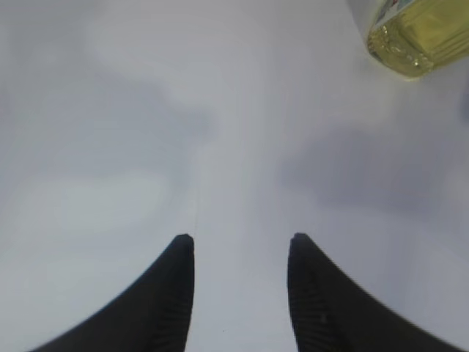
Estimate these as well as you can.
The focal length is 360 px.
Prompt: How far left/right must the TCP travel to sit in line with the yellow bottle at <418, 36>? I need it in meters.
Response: right: 0.125

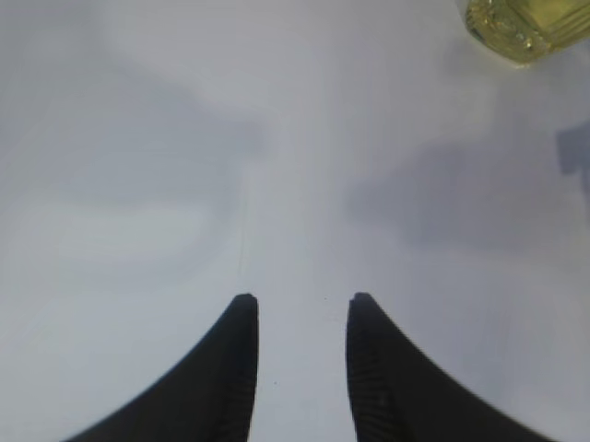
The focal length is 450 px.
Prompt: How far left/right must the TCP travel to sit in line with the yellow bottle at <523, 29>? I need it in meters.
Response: right: 0.132

